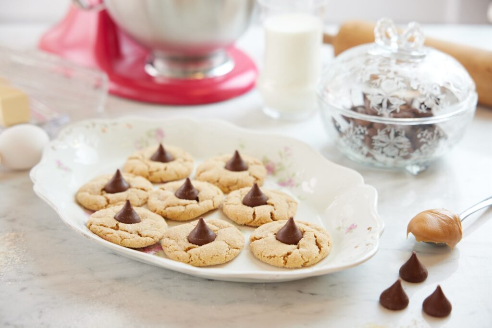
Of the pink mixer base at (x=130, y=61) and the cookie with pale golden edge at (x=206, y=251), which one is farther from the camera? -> pink mixer base
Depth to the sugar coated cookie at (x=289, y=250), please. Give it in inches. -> 28.3
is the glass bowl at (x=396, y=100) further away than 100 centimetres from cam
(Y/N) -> N
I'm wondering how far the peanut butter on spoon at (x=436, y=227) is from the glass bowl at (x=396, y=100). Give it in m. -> 0.157
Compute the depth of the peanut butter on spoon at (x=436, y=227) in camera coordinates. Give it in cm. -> 74.4
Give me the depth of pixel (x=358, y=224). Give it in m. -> 0.757
